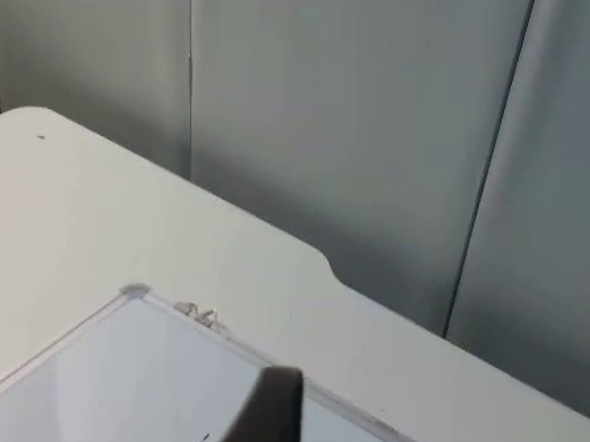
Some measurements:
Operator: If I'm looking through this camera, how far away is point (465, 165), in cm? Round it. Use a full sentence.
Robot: Relative to the camera, point (465, 165) sits at a depth of 77 centimetres.
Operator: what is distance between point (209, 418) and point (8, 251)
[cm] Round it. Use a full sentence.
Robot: Between point (209, 418) and point (8, 251), the distance is 31 centimetres.
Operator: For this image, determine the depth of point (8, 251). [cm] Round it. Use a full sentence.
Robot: From the viewpoint of this photo, point (8, 251) is 85 centimetres away.
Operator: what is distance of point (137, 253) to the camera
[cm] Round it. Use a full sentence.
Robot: From the viewpoint of this photo, point (137, 253) is 87 centimetres away.
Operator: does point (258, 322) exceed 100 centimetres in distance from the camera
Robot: No.
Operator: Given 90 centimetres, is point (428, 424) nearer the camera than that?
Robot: Yes.
